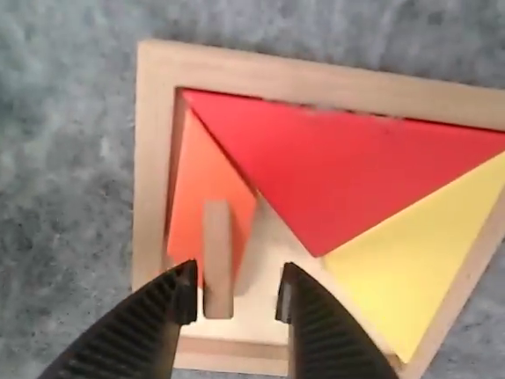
If you average the pixel positions of the yellow triangle located at (408, 272) and the pale wooden-coloured bar, is the result to the left or right of the pale wooden-coloured bar? Return JSON. Answer: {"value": "right"}
If your eyes travel down the frame, which of the red triangle located at (337, 175) or the pale wooden-coloured bar is the final one they meet? Return JSON. Answer: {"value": "the pale wooden-coloured bar"}
To give the orange triangle located at (206, 190) more sideways clearance from the yellow triangle located at (408, 272), which way should the orange triangle located at (206, 190) be slid in the image, right or left? Return JSON. Answer: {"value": "left"}
Suppose the square wooden tray located at (154, 158) moved straight down the image without any sideways drift. Would it end up in the right half of the frame? Return JSON. Answer: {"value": "no"}
Sweeping the red triangle located at (337, 175) farther from the pale wooden-coloured bar: fingers go on which side of the red triangle located at (337, 175), right or left, in the camera view? Return JSON. Answer: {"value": "left"}
Would the left arm have the shorter reach to the square wooden tray located at (154, 158), if arms stood at the photo's left and right edges? Return JSON. Answer: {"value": "yes"}
